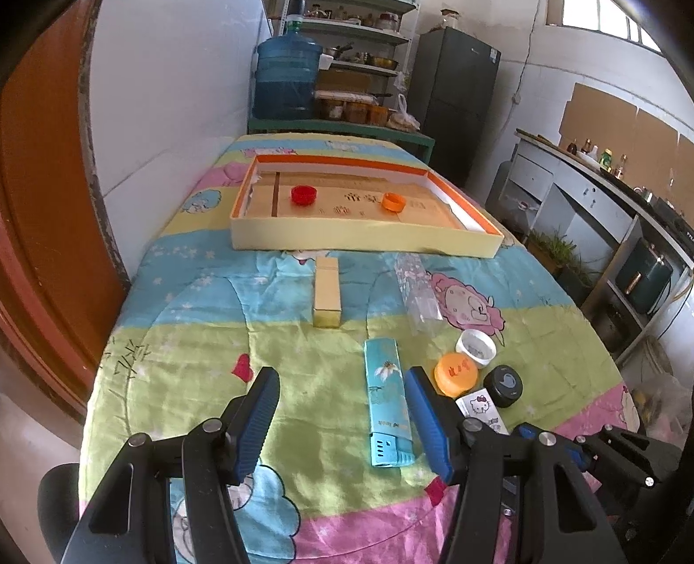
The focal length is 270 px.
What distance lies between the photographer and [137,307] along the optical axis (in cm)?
16.6

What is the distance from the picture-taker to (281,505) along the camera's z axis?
9.2cm

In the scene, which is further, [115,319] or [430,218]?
[430,218]

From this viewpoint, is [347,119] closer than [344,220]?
No

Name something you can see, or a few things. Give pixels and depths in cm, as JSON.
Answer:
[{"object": "red cap", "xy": [303, 195], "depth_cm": 31.9}, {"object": "quilt-covered worktop", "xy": [192, 328], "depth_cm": 16.1}, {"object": "small orange cap", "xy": [394, 202], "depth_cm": 34.7}, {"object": "long turquoise flower-printed box", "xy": [385, 403], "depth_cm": 13.6}]

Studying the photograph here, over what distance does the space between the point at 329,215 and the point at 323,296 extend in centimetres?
14.6

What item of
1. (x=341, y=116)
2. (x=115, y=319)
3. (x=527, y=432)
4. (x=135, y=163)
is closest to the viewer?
(x=527, y=432)

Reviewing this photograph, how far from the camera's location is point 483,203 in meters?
2.14

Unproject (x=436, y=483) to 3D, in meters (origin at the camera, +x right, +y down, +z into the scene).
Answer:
(0.049, 0.107, 0.110)

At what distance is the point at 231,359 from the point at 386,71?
2.30m

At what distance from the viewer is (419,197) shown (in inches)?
15.83

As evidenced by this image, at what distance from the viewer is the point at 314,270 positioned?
211mm

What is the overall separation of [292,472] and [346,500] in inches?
1.21

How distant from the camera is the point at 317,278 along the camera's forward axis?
0.647ft

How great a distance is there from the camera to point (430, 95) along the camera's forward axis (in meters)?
1.66

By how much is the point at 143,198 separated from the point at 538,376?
40.6cm

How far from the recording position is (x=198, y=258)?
21.8 centimetres

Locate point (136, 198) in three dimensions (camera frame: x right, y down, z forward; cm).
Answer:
(-20.6, -8.7, 19.7)
